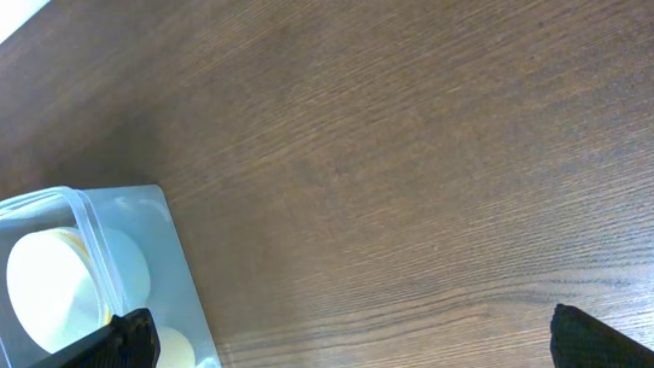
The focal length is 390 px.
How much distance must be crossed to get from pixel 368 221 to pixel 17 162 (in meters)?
0.42

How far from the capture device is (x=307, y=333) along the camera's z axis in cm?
35.3

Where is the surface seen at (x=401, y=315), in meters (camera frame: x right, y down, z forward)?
(0.061, 0.108, 0.317)

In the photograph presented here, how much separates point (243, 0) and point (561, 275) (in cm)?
32.9

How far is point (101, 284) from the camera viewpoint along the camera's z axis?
0.30 m

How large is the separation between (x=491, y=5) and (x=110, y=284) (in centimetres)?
34.6

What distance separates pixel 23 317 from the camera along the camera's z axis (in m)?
0.39

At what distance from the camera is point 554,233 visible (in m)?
0.27

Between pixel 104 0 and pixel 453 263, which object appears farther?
pixel 104 0

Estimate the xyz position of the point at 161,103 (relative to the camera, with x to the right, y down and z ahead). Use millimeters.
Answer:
(-157, -77, 378)

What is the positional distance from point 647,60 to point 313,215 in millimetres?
257

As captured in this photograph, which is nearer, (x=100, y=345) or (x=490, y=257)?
(x=100, y=345)

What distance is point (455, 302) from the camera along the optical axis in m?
0.30

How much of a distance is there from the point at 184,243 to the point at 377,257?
195 mm

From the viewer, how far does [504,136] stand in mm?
271

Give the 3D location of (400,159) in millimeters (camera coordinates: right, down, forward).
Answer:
(57, -19, 300)

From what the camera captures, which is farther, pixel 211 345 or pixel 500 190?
pixel 211 345

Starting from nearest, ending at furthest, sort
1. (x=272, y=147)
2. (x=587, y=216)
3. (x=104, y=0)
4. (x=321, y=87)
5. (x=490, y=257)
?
(x=587, y=216) < (x=490, y=257) < (x=321, y=87) < (x=272, y=147) < (x=104, y=0)

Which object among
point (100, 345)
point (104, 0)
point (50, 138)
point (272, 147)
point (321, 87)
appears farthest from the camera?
point (50, 138)

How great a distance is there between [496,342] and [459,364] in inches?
1.43

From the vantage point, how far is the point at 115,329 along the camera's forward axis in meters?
0.08

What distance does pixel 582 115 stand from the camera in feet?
0.82

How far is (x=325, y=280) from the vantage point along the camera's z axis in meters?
0.34
